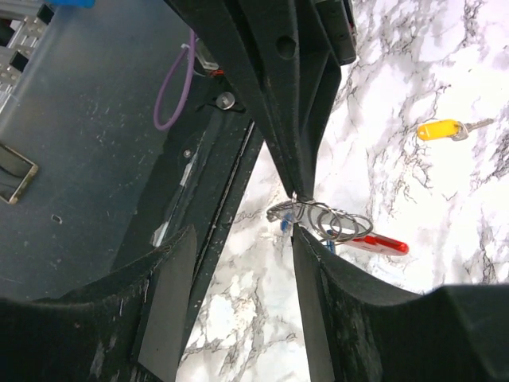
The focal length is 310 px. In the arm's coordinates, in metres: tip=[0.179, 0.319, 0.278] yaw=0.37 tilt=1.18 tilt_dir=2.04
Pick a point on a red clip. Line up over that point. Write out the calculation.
Red clip: at (375, 243)
Spot straight below the gripper: (297, 266)
Gap right in the image ≈ 0.068 m
Gap up in the image ≈ 0.001 m
Image right, in the arm's axes = (cos(yaw), sin(yaw)) = (cos(0.37), sin(0.37)) = (0.932, 0.362)
Image up, in the arm's axes = (-sin(yaw), cos(yaw)) = (-0.362, 0.932)
Move = gap right × image right + gap up × image up = 0.068 × (0.932, 0.362) + 0.001 × (-0.362, 0.932) = (0.063, 0.026) m
Target = tip + move = (0.179, 0.319) + (0.063, 0.026) = (0.242, 0.345) m
Distance to move = √(0.063² + 0.026²) = 0.068 m
Already lined up (within 0.02 m)? 0.068 ≥ 0.02, so no
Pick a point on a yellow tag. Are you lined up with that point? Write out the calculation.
Yellow tag: at (448, 127)
Spot straight below the gripper: (297, 266)
Gap right in the image ≈ 0.200 m
Gap up in the image ≈ 0.168 m
Image right, in the arm's axes = (cos(yaw), sin(yaw)) = (cos(0.37), sin(0.37)) = (0.932, 0.362)
Image up, in the arm's axes = (-sin(yaw), cos(yaw)) = (-0.362, 0.932)
Move = gap right × image right + gap up × image up = 0.200 × (0.932, 0.362) + 0.168 × (-0.362, 0.932) = (0.126, 0.229) m
Target = tip + move = (0.179, 0.319) + (0.126, 0.229) = (0.305, 0.548) m
Distance to move = √(0.126² + 0.229²) = 0.261 m
Lined up (within 0.02 m)? 0.261 ≥ 0.02, so no
